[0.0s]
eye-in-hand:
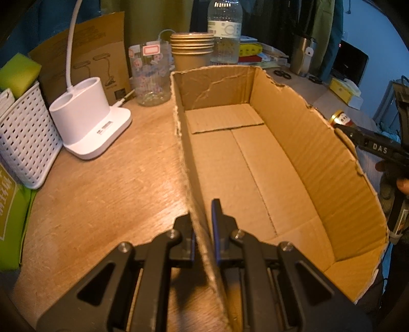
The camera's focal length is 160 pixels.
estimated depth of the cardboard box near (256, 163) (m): 0.163
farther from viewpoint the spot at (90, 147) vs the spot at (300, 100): spot at (90, 147)
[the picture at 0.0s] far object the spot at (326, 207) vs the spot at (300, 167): spot at (300, 167)
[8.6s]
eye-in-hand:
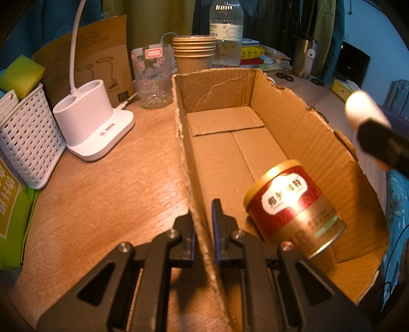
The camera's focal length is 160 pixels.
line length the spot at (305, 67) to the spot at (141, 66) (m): 0.505
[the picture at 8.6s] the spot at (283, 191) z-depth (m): 0.082
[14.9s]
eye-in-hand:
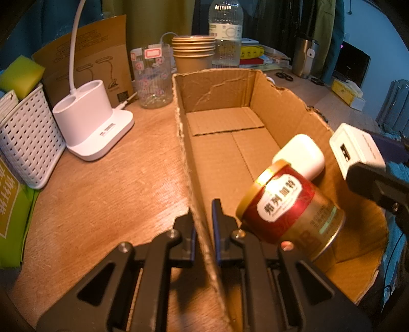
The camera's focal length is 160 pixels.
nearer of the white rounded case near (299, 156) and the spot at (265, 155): white rounded case near (299, 156)
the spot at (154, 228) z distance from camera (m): 0.122
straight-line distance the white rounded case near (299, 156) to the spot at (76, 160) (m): 0.264
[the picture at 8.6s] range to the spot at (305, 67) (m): 0.363
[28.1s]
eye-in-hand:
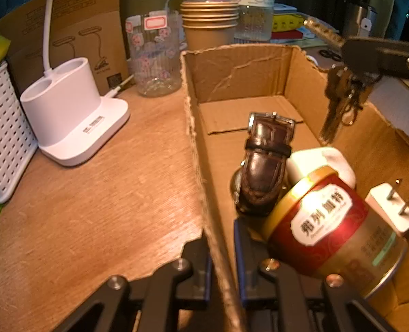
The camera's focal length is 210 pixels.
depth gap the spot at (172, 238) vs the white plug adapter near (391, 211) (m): 0.051
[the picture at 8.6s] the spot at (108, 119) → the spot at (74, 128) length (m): 0.060
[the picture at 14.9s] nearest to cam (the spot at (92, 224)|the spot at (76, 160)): spot at (92, 224)
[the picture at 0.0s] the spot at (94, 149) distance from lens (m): 0.157
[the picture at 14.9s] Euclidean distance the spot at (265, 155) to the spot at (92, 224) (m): 0.200
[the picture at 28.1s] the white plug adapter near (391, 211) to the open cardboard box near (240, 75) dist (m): 0.190
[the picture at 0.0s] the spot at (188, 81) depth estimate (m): 0.187
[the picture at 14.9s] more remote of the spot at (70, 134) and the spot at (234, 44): spot at (234, 44)
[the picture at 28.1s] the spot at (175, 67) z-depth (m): 0.229
